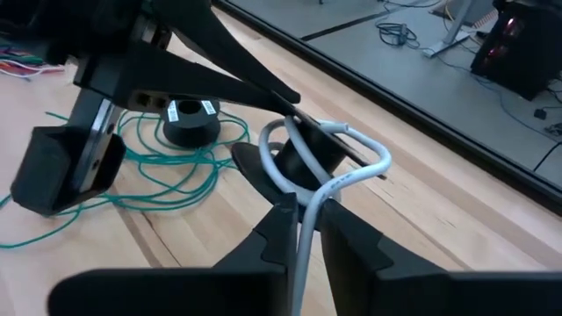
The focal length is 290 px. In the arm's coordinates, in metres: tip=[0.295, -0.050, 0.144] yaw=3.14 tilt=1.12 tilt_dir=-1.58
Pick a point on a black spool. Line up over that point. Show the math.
Black spool: at (291, 164)
Where the gripper would land: below the image
Offset right in the image ≈ -0.006 m
Offset up in the image ≈ 0.026 m
Image right, in the arm's axes = (cos(yaw), sin(yaw)) = (cos(3.14), sin(3.14)) = (-1.000, 0.002)
Image up, in the arm's axes = (-sin(yaw), cos(yaw)) = (-0.002, -1.000)
Move = offset right × image right + offset up × image up = -0.006 × (-1.000, 0.002) + 0.026 × (-0.002, -1.000) = (0.006, -0.026) m
Goal = tip + move = (0.295, -0.050) + (0.006, -0.026) = (0.301, -0.076) m
Distance to move = √(0.006² + (-0.026)²) = 0.027 m
Lined up already (within 0.02 m)? 0.027 ≥ 0.02, so no
